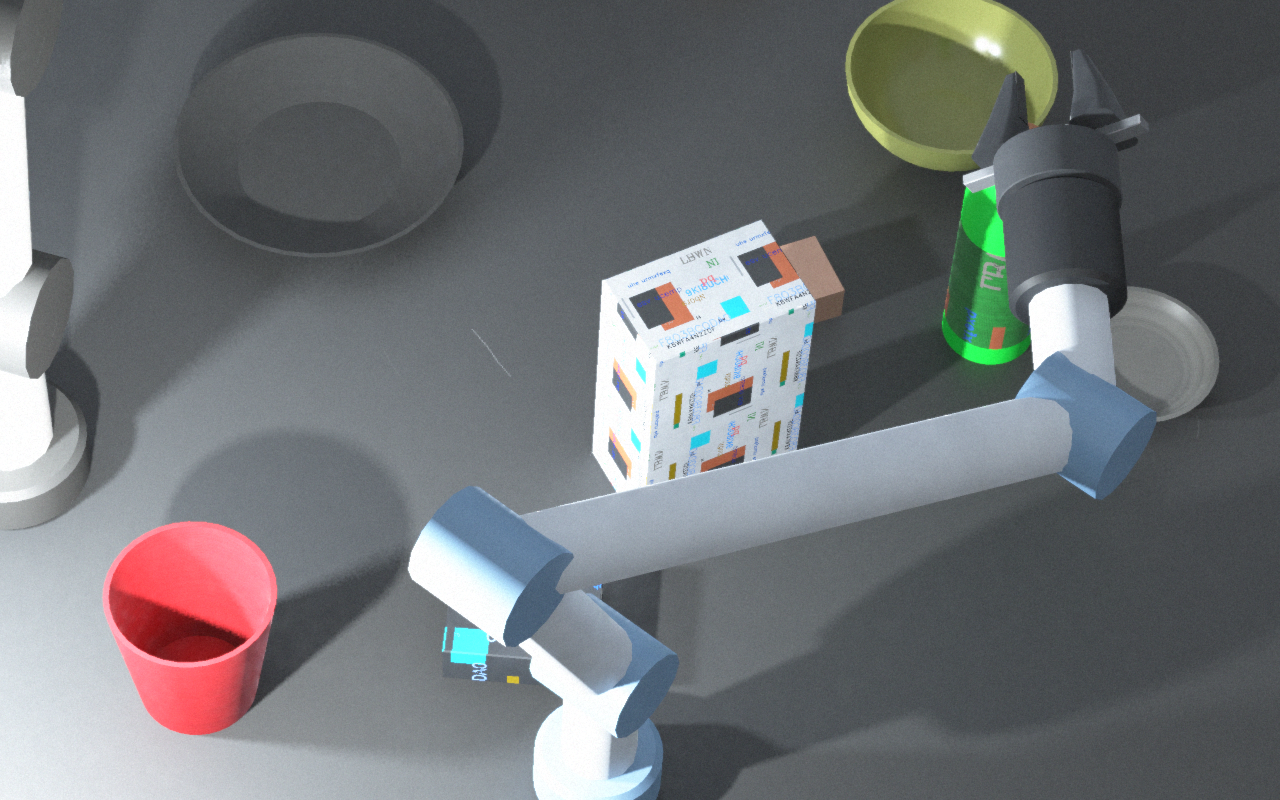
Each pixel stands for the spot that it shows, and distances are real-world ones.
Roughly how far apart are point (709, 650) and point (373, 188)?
1.220ft

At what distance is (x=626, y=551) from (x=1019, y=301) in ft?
0.922

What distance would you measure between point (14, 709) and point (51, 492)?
127 mm

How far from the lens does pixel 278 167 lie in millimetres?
2312

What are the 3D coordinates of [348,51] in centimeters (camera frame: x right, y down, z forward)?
(-17.6, -21.1, 234.6)

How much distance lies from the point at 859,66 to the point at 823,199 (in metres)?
0.087

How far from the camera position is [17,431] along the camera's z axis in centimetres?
211.4

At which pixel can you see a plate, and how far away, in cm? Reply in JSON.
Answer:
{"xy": [318, 145], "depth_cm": 232.3}

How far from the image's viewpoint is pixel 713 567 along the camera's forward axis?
2164 mm

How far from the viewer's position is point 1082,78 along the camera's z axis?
1998 mm

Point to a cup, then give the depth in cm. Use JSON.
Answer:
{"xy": [191, 620], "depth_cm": 210.9}

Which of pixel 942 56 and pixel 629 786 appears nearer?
pixel 629 786

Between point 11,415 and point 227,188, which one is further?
point 227,188

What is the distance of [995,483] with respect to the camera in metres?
1.883

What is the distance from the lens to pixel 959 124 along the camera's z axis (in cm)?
235.4

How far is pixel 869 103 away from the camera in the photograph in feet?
7.691

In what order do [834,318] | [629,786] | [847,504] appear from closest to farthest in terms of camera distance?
[847,504]
[629,786]
[834,318]

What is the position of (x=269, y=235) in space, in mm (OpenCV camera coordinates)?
(-217, -96, 2268)

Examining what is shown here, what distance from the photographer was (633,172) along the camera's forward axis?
2.326m
